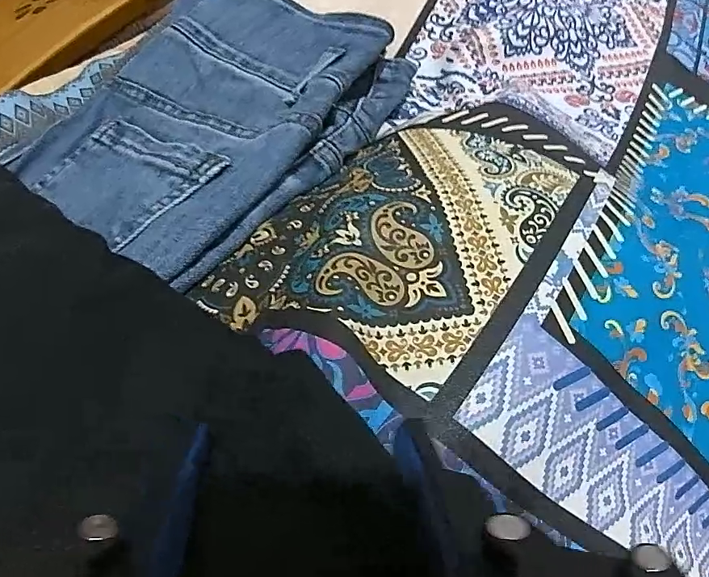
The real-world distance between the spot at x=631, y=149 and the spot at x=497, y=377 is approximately 19.7 cm.
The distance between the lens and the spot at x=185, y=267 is 18.7 cm.
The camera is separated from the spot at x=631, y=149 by 24.9 cm.
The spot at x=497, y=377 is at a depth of 13.6 cm.
